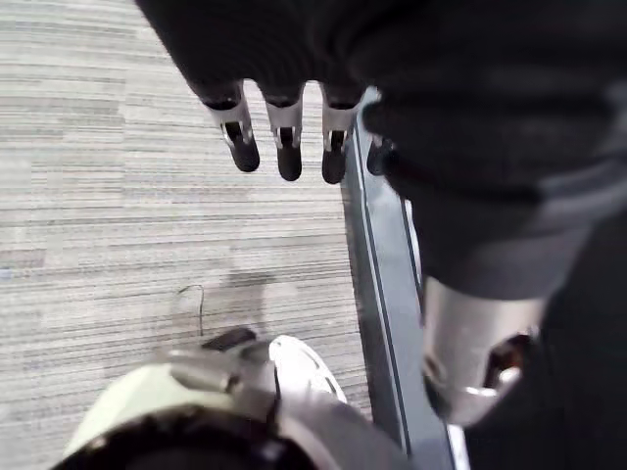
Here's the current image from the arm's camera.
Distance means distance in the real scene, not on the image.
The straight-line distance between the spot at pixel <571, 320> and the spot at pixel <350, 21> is 65.8 cm.
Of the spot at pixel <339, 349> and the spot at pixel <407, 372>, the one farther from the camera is the spot at pixel <339, 349>.
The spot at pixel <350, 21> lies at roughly 5.6 cm from the camera.
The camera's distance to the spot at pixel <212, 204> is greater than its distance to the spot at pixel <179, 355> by 44.8 cm.
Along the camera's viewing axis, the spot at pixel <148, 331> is 53.2 cm out.
